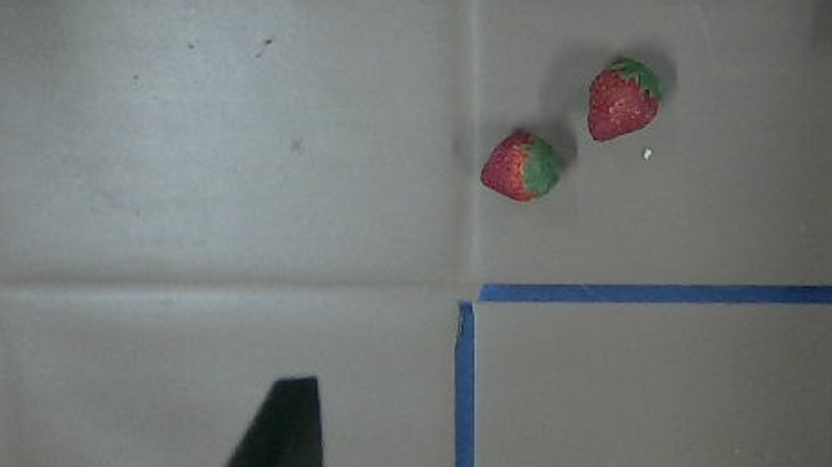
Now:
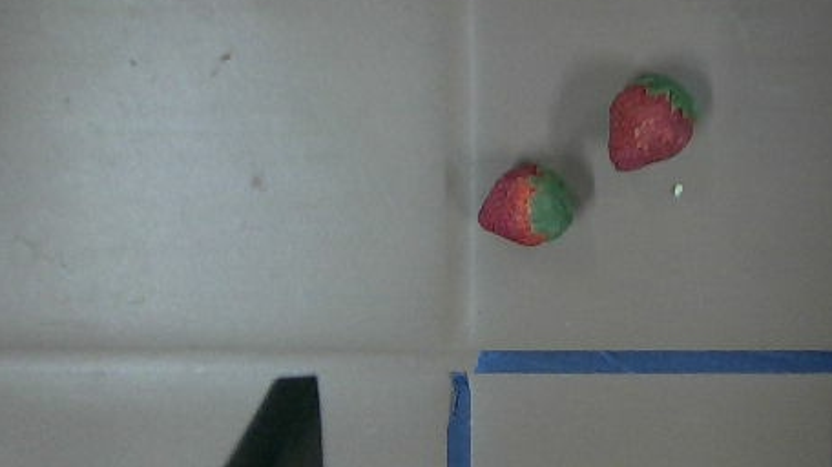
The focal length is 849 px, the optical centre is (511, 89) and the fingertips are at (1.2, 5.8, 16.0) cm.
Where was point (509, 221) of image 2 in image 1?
[506, 181]
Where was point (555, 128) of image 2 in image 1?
[545, 102]
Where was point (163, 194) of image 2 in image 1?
[218, 155]
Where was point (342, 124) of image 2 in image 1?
[366, 98]
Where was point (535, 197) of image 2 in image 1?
[528, 161]
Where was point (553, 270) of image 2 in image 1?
[542, 220]
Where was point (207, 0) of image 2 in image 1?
out of view
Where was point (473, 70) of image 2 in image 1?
[476, 53]
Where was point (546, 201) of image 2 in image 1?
[536, 165]
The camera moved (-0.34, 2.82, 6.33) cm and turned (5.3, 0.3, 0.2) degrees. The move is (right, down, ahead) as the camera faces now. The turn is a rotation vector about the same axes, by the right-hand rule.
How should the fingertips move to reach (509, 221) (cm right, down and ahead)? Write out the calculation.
In image 1: (506, 181)
Lens distortion: small
With the camera's turn undone = (506, 181) rotated by (-5.3, -0.3, -0.2) degrees = (502, 262)
Shift in y = 262 − 221 = 41 px
Pixels from centre = 262 − 89 = 173 px
Depth = (focal length × move down − pixels from centre × move ahead) / shift = (849 × 2.82 − 173 × 6.33) / 41 = (2394.18 − 1095.09) / 41 = 1299.09 / 41 = 31.7 cm
Right of the camera = (x − centre x) × depth / focal length = (509 − 511) × 31.7 / 849 = -0.1 cm
Down from the camera = (y − centre y) × depth / focal length = (221 − 89) × 31.7 / 849 = 4.9 cm
Offset = (right, down, depth) − fingertips = (-0.1, 4.9, 31.7) − (1.2, 5.8, 16.0) = (-1.3, -0.9, 15.7) cm
If I closed now, would that point be between the fingertips? no
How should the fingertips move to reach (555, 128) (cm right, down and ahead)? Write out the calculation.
In image 1: (545, 102)
Lens distortion: small
With the camera's turn undone = (545, 102) rotated by (-5.3, -0.3, -0.2) degrees = (541, 181)
Shift in y = 181 − 128 = 53 px
Pixels from centre = 181 − 89 = 92 px
Depth = (focal length × move down − pixels from centre × move ahead) / shift = (849 × 2.82 − 92 × 6.33) / 53 = (2394.18 − 582.36) / 53 = 1811.82 / 53 = 34.2 cm
Right of the camera = (x − centre x) × depth / focal length = (555 − 511) × 34.2 / 849 = 1.8 cm
Down from the camera = (y − centre y) × depth / focal length = (128 − 89) × 34.2 / 849 = 1.6 cm
Offset = (right, down, depth) − fingertips = (1.8, 1.6, 34.2) − (1.2, 5.8, 16.0) = (0.6, -4.2, 18.2) cm
If I closed now, would that point be between the fingertips? no
